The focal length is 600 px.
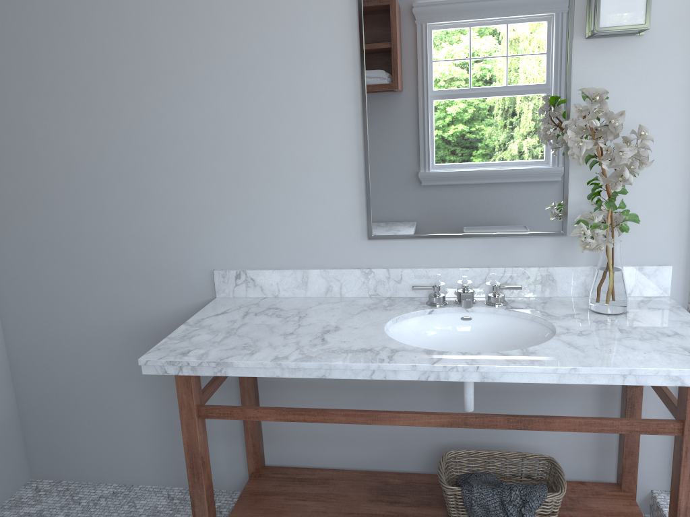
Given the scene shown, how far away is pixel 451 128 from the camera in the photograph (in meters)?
2.05

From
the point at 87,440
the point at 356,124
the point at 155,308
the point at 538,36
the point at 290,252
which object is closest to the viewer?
the point at 538,36

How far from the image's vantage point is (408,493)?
222cm

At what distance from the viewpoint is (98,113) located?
7.47 ft

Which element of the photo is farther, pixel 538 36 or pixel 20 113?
pixel 20 113

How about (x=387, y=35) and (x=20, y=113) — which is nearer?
(x=387, y=35)

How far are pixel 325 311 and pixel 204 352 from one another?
485 millimetres

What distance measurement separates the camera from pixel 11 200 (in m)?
2.43

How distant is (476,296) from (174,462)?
149cm

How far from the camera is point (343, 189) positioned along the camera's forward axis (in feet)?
7.17

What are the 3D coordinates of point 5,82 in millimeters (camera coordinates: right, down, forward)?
(-1312, -682, 2311)

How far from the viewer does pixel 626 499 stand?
83.6 inches

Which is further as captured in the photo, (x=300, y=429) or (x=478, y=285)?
(x=300, y=429)

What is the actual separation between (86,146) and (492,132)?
153 cm

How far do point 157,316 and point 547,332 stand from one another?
1509 mm

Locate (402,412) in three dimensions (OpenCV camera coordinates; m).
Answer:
(0.17, 0.44, 1.72)

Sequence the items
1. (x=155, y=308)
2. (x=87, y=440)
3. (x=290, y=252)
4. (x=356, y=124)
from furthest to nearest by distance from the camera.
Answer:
1. (x=87, y=440)
2. (x=155, y=308)
3. (x=290, y=252)
4. (x=356, y=124)

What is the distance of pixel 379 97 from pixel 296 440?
1.41 m

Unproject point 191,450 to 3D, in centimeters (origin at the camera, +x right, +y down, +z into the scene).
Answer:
(-47, 59, 184)

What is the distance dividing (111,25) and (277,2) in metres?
0.63

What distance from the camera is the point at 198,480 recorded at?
186 centimetres

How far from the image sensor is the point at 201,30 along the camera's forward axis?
2.14 metres

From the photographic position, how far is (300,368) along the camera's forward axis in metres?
1.68
